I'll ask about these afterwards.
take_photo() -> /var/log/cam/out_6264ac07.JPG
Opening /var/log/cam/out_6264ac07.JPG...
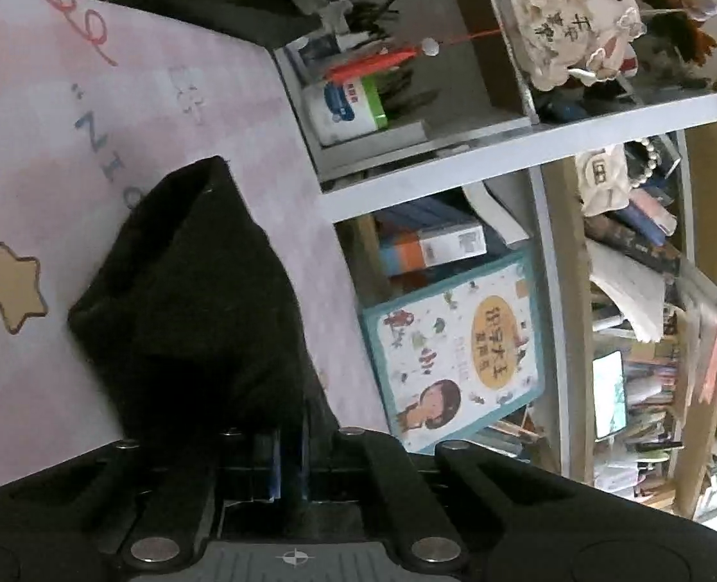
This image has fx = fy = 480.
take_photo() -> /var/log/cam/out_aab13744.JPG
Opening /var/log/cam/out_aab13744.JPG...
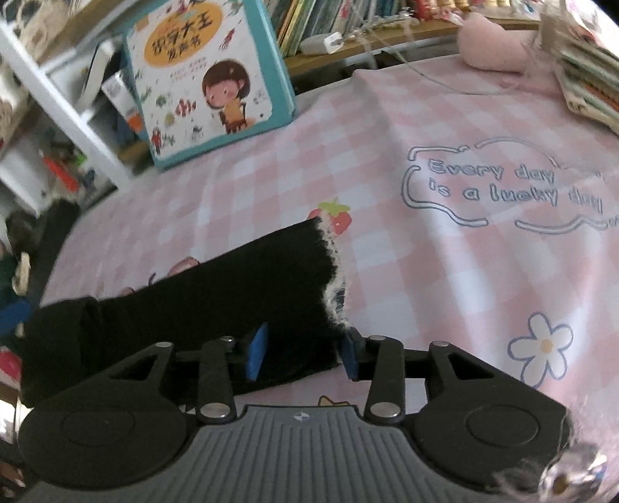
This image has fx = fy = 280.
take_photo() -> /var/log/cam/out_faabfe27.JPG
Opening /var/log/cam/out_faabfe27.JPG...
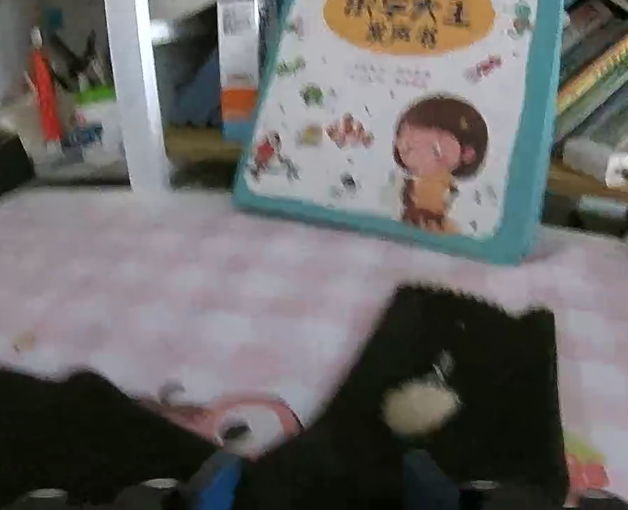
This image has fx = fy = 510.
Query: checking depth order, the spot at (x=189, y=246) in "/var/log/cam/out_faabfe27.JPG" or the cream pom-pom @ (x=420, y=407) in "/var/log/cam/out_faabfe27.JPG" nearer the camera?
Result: Checking the spot at (x=189, y=246) in "/var/log/cam/out_faabfe27.JPG" against the cream pom-pom @ (x=420, y=407) in "/var/log/cam/out_faabfe27.JPG", the one with less depth is the cream pom-pom @ (x=420, y=407) in "/var/log/cam/out_faabfe27.JPG".
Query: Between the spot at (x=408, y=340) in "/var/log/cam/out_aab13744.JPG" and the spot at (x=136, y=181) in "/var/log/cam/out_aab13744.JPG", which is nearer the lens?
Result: Comparing how far the spot at (x=136, y=181) in "/var/log/cam/out_aab13744.JPG" and the spot at (x=408, y=340) in "/var/log/cam/out_aab13744.JPG" are from the camera, the nearer is the spot at (x=408, y=340) in "/var/log/cam/out_aab13744.JPG".
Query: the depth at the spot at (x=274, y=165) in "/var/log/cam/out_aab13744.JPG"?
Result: The spot at (x=274, y=165) in "/var/log/cam/out_aab13744.JPG" appears at a camera distance of 28.5 centimeters.
